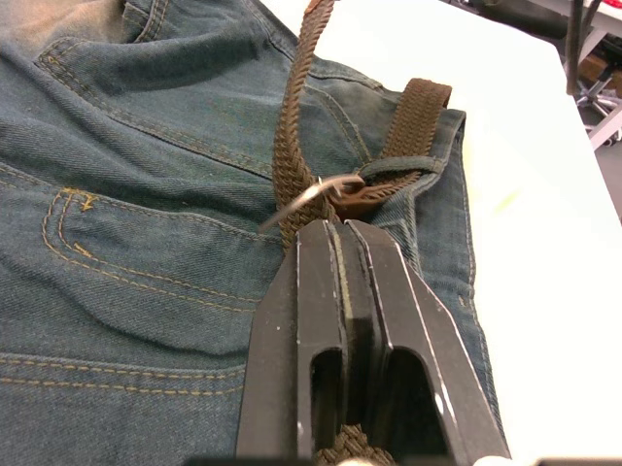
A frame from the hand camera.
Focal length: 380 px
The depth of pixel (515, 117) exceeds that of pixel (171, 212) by 18.7 centimeters.
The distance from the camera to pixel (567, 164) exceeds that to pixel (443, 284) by 13.9 centimeters.
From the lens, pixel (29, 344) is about 13.3 centimeters away.
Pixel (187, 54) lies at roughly 26.8 centimeters from the camera.
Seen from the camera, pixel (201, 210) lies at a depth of 18.8 centimeters.
